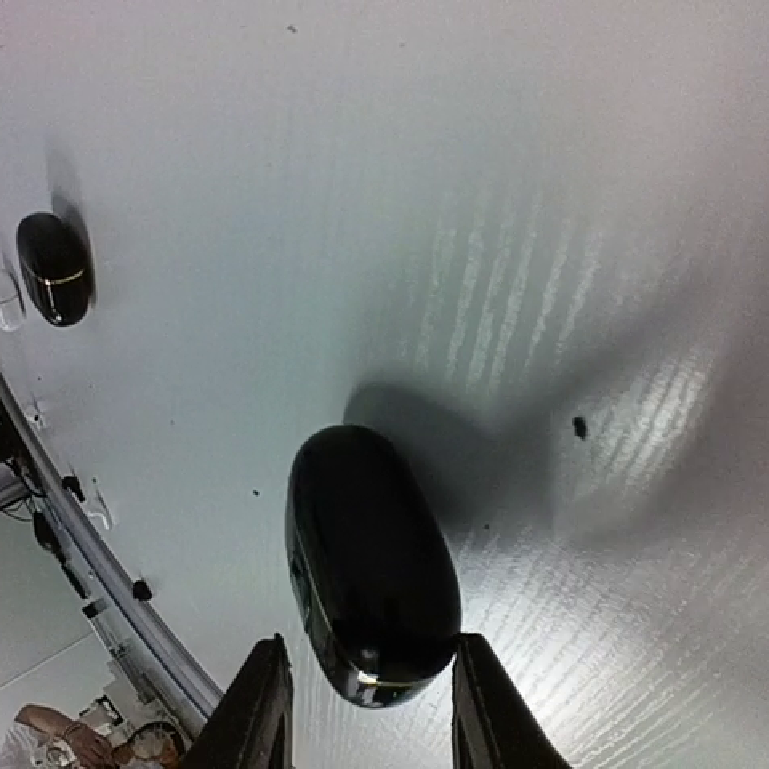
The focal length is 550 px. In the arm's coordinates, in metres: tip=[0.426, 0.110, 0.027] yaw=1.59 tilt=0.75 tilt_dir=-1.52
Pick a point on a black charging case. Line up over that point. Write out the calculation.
Black charging case: pixel (377, 593)
Spot straight below the gripper: (467, 576)
Error right in the image ≈ 0.001 m
Error up in the image ≈ 0.023 m (measured in the arm's xy plane; from this camera angle, the point appears below the landing spot)
Image right, in the arm's axes = (cos(yaw), sin(yaw)) = (cos(1.59), sin(1.59)) = (-0.019, 1.000)
Image up, in the arm's axes = (-sin(yaw), cos(yaw)) = (-1.000, -0.019)
Move = error right · image right + error up · image up = 0.001 · (-0.019, 1.000) + 0.023 · (-1.000, -0.019) = (-0.023, 0.001) m
Target = tip + move = (0.426, 0.110) + (-0.023, 0.001) = (0.403, 0.111) m
Distance to move = √((-0.023)² + 0.001²) = 0.023 m
Lined up before the move (within 0.02 m)? 0.023 ≥ 0.02, so no
